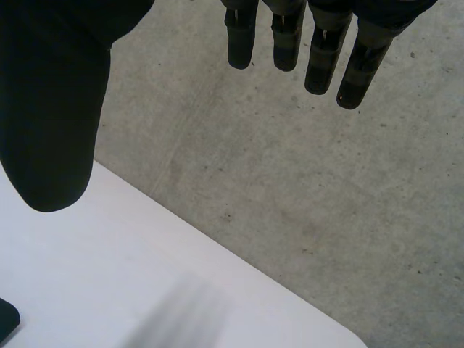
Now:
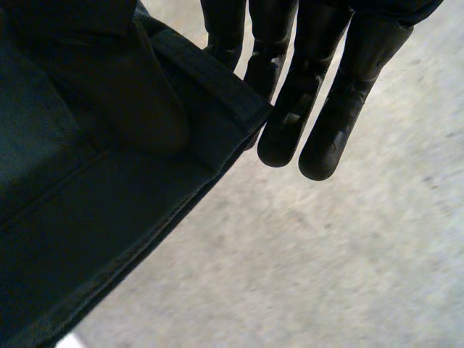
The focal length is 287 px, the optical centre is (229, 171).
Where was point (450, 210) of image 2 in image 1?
out of view
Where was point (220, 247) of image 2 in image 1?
[296, 108]
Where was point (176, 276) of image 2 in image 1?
[258, 147]
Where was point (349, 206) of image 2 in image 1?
[438, 24]
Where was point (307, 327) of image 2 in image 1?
[402, 163]
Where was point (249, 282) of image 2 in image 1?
[334, 134]
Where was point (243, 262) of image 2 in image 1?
[324, 116]
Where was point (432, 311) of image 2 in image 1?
out of view
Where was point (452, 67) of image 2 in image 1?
out of view
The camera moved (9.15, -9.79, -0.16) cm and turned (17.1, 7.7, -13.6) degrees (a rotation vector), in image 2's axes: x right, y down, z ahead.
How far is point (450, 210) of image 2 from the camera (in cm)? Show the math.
Match in image 1: out of view, so can't triangulate
Depth ~ 65.4 cm
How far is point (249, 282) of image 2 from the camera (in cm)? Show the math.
Match in image 1: (334, 134)
Lens distortion: small
Corrected for the turn = (334, 134) rotated by (-17.1, -7.7, 13.6) degrees = (289, 240)
Disparity in y = 240 - 282 = -42 px
Pixels from centre = 240 - 171 = 69 px
Depth = (focal length * move down - pixels from centre * move ahead) / disparity = (287 * (-9.79) - 69 * (-0.16)) / (-42) = (-2809.73 - (-11.04)) / (-42) = -2798.69 / (-42) = 66.6 cm
